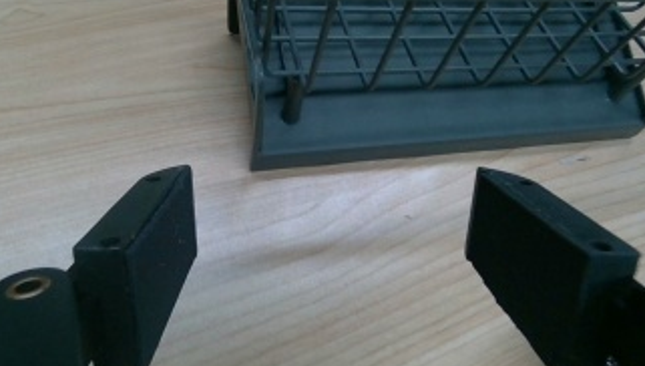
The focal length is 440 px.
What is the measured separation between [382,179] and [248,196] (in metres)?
0.067

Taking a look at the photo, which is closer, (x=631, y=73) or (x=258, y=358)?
(x=258, y=358)

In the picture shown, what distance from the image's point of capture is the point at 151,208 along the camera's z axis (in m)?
0.073

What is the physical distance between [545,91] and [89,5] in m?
0.261

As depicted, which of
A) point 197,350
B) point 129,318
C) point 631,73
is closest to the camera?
point 129,318

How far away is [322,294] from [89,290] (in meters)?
0.131

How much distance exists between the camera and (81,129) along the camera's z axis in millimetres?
193

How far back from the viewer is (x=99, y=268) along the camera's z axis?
61 millimetres

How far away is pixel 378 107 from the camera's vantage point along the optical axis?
22.2 centimetres

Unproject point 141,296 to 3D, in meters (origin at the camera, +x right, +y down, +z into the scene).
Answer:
(-0.028, 0.017, 0.065)

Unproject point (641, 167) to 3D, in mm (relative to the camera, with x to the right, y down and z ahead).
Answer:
(182, -9, 261)

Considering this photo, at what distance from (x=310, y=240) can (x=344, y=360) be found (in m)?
0.051

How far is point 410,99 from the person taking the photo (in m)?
0.228

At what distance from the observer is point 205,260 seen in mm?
179

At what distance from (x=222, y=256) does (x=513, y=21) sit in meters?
0.219

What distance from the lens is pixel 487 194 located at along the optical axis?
0.280ft

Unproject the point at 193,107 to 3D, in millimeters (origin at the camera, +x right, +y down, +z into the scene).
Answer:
(-65, -38, 213)

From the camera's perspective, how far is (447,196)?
0.727 ft

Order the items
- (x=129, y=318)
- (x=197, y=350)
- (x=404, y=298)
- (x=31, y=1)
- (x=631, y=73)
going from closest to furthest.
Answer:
1. (x=129, y=318)
2. (x=197, y=350)
3. (x=404, y=298)
4. (x=31, y=1)
5. (x=631, y=73)

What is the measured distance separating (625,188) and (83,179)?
0.279 metres

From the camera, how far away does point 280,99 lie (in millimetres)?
208

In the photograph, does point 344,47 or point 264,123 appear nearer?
point 264,123

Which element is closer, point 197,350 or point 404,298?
point 197,350
